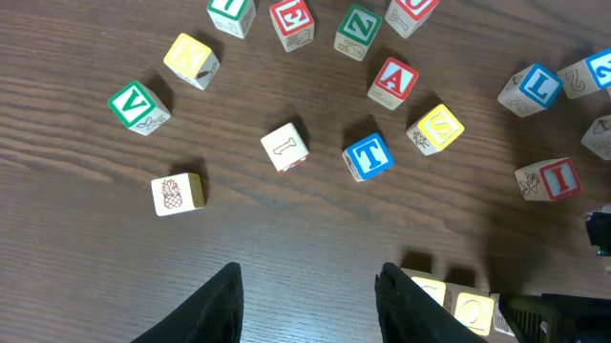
Which way should the yellow block at 187,55 slide to get closer to the centre of the photo, right or left? right
Which edge of the photo, left or right, is the yellow block at 187,55 farther from? right
